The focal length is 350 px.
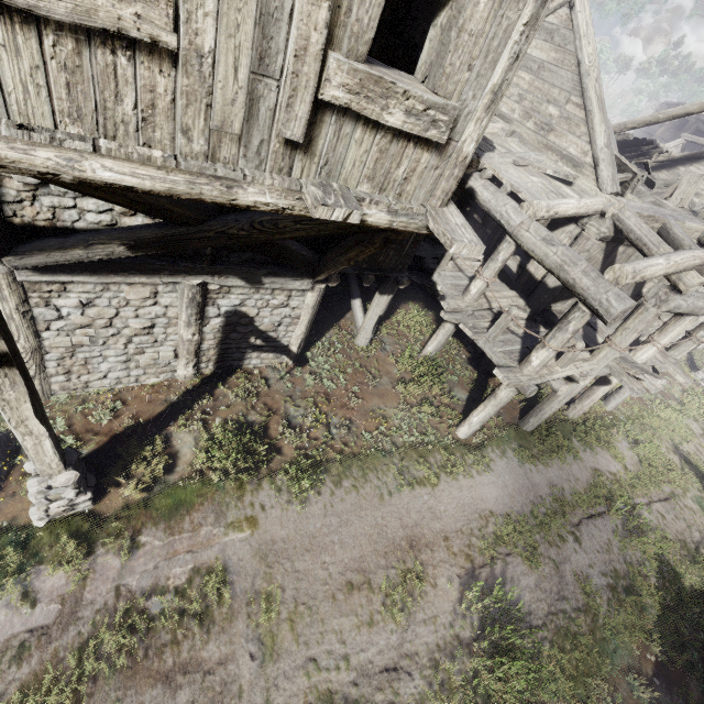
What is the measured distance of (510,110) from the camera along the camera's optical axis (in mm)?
10633

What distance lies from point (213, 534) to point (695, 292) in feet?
37.9

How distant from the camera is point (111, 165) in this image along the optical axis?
2.58 metres

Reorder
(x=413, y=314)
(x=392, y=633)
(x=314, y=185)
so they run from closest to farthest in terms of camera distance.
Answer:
1. (x=314, y=185)
2. (x=392, y=633)
3. (x=413, y=314)

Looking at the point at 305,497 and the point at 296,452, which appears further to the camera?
the point at 296,452

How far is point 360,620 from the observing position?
597 centimetres

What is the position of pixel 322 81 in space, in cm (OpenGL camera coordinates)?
(-22, 208, -271)

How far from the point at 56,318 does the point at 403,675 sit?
26.5 feet

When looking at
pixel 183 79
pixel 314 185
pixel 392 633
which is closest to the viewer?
pixel 183 79

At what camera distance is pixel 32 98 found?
223 cm

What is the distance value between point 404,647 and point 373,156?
7340 mm

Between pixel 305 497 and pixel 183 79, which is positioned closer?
pixel 183 79

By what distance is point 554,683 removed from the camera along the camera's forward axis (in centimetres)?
637

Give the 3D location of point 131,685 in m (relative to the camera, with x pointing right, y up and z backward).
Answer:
(-2.96, -4.49, -4.73)

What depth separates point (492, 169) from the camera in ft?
28.8

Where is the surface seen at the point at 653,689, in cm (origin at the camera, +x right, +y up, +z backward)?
(604, -674, -704)

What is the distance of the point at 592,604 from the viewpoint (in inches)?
294

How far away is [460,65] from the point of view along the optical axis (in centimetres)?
302

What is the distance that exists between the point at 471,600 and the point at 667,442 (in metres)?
10.9

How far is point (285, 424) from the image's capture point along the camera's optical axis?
7.88 m

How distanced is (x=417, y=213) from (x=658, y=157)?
22.7m

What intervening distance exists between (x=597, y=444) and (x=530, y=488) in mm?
3810
